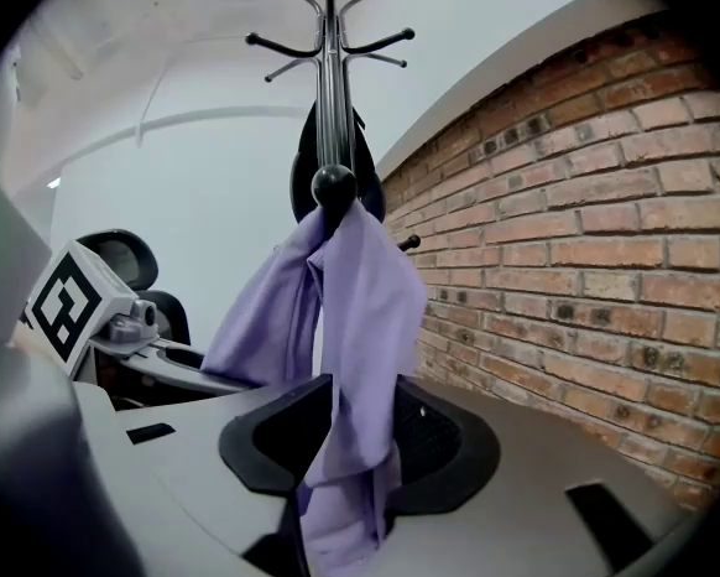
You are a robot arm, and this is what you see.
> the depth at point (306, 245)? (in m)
It's 0.112 m away.
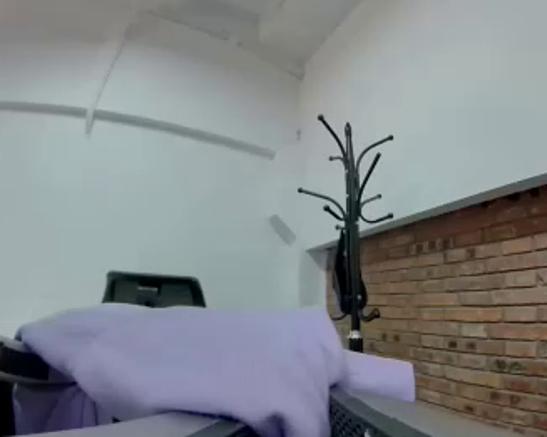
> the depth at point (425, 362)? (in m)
It's 0.813 m away.
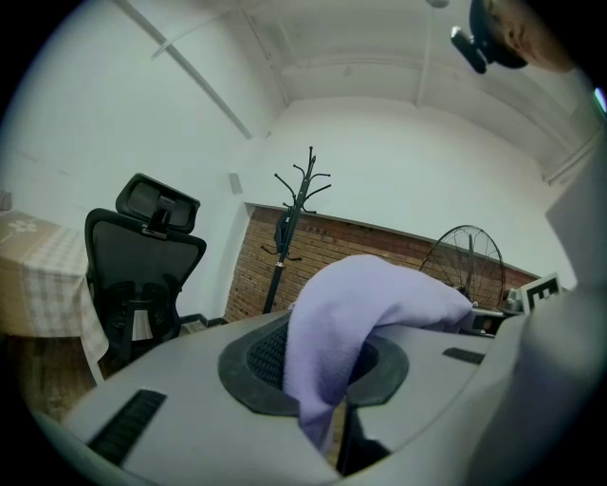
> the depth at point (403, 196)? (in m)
It's 0.942 m away.
